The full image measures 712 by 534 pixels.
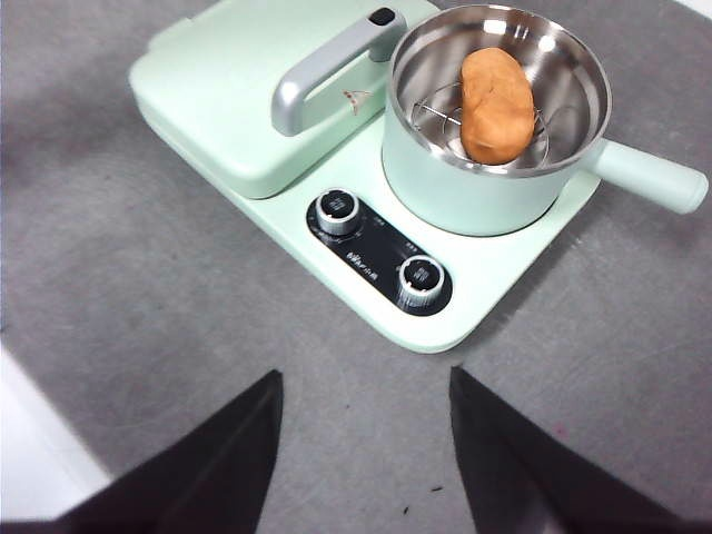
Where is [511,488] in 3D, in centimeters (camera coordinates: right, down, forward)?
(2.4, 3.7, 8.2)

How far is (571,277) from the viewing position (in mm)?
449

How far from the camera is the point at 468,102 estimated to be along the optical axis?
360 millimetres

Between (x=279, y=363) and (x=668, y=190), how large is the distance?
314 millimetres

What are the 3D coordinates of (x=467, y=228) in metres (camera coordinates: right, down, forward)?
(0.080, -0.028, 0.389)

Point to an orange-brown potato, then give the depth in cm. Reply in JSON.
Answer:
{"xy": [496, 102], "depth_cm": 34.5}

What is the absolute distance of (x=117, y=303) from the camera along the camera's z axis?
0.421 meters

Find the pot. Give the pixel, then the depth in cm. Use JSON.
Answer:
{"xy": [474, 179], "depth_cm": 33.4}

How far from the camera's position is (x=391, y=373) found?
0.404 m

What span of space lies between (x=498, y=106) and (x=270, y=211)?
0.188m

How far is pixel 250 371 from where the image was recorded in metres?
0.400

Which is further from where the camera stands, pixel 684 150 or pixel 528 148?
pixel 684 150

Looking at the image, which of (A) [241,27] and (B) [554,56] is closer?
(B) [554,56]

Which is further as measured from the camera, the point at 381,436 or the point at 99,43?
the point at 99,43

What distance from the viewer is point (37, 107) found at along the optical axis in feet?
1.673

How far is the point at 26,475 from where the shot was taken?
0.360m

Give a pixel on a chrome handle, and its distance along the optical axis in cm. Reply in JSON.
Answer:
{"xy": [323, 68], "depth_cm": 37.2}

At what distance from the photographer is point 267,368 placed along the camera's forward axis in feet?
1.319

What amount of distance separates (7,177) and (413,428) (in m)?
0.435

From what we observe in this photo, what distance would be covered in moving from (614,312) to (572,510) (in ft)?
1.357
